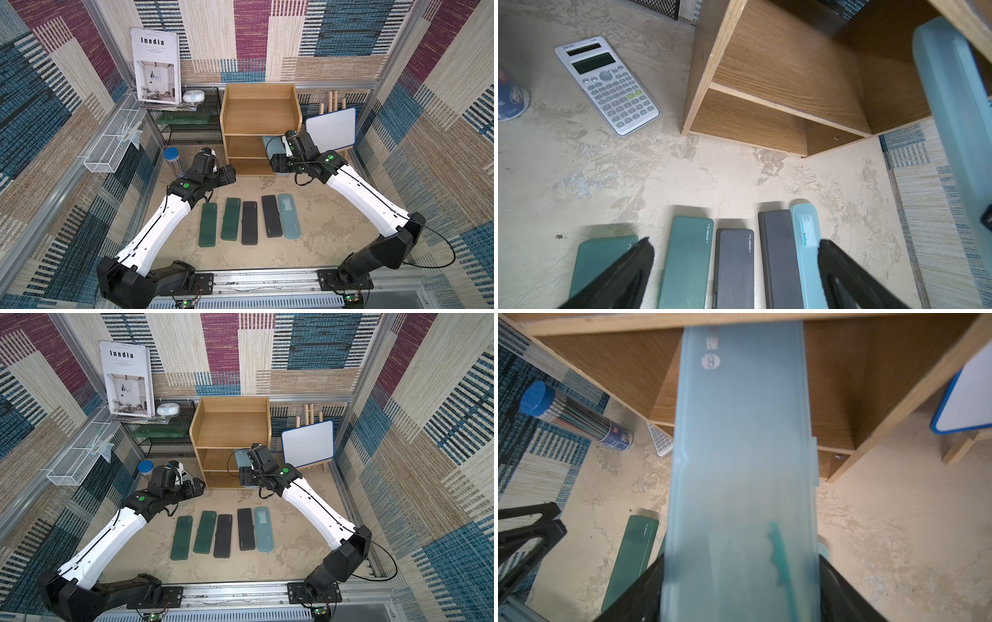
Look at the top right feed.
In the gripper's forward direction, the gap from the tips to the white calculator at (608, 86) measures 9.6 inches.
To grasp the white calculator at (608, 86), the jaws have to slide left.
